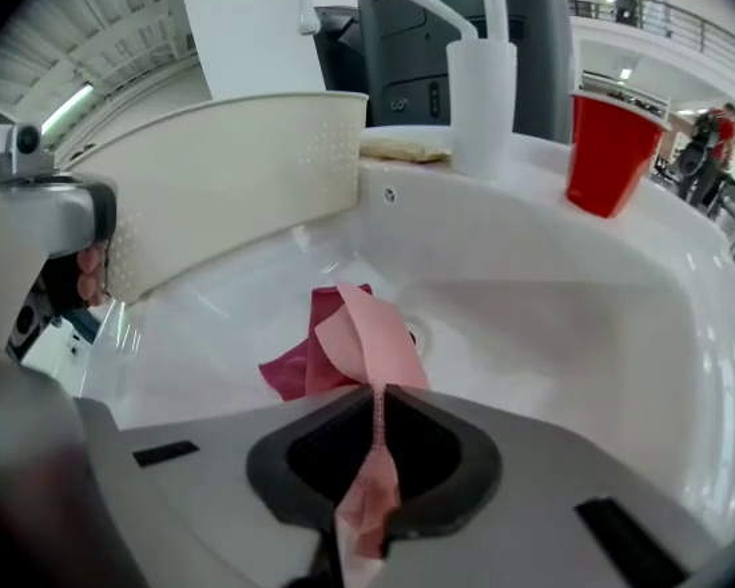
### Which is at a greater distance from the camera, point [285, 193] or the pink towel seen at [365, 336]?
point [285, 193]

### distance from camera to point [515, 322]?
0.162 m

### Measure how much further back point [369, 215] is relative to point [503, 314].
0.106 m

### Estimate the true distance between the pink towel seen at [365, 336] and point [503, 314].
0.140 m

